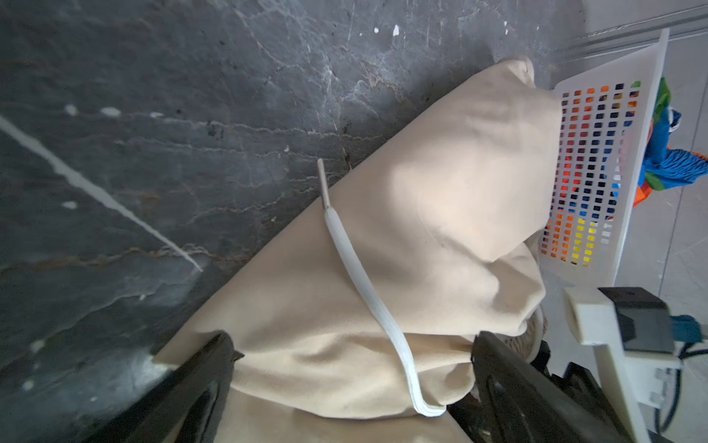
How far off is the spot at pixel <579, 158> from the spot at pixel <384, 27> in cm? 38.9
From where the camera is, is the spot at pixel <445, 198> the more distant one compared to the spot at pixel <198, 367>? Yes.
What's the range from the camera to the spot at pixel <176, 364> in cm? 8.2
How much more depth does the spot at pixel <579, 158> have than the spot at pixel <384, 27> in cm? 23.0
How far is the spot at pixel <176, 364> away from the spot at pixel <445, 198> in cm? 13.0
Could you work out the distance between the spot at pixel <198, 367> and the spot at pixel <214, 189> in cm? 5.3
